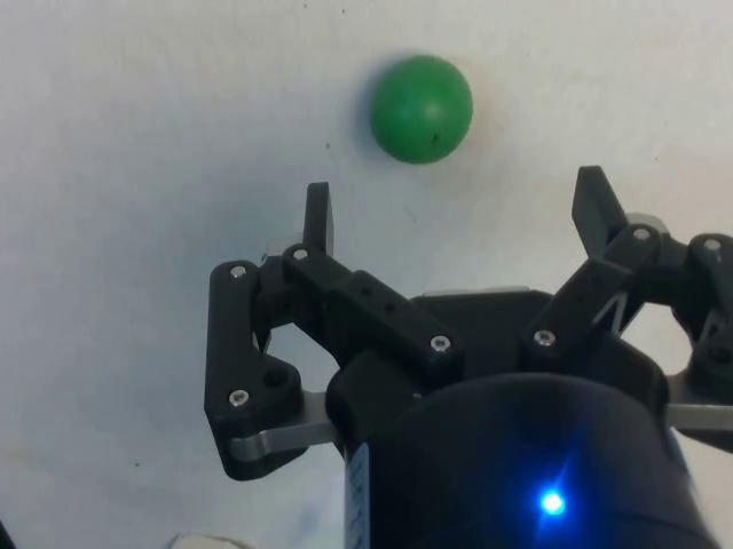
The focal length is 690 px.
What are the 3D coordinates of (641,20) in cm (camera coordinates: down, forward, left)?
(-11.2, 29.4, -11.4)

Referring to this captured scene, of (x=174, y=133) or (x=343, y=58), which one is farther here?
(x=174, y=133)

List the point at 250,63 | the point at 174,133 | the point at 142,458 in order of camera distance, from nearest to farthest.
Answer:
the point at 250,63, the point at 174,133, the point at 142,458

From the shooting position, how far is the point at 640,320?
400 mm

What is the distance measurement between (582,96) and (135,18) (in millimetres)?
197

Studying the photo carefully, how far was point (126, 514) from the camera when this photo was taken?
0.53 m

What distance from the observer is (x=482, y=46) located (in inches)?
11.87

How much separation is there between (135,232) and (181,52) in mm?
105

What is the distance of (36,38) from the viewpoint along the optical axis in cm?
30.2

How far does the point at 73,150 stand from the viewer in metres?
0.34

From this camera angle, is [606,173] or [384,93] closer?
[384,93]

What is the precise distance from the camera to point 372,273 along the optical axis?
0.38m

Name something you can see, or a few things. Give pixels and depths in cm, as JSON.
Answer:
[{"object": "green ball", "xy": [420, 106], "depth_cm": 28.0}]

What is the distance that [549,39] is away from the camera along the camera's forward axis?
300mm

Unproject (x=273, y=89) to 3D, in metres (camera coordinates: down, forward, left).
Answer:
(-0.089, 0.315, 0.043)

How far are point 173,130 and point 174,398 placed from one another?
0.629ft

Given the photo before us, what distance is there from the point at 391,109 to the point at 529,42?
70mm

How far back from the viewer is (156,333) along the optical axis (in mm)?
413
